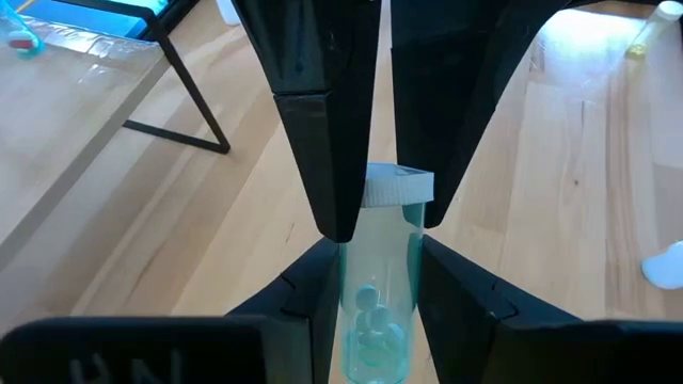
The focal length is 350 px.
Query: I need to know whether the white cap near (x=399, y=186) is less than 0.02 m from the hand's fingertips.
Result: No.
